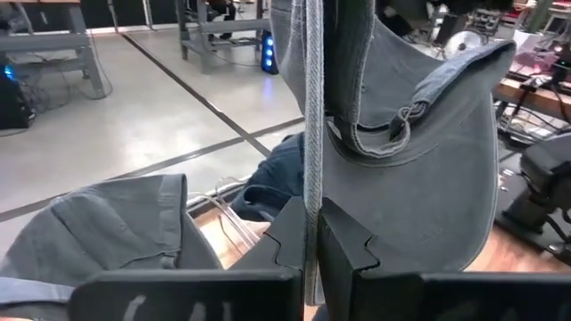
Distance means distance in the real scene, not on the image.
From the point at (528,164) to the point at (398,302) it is 0.6m.
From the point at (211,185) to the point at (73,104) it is 1.7m.
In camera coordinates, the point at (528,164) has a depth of 0.5m.
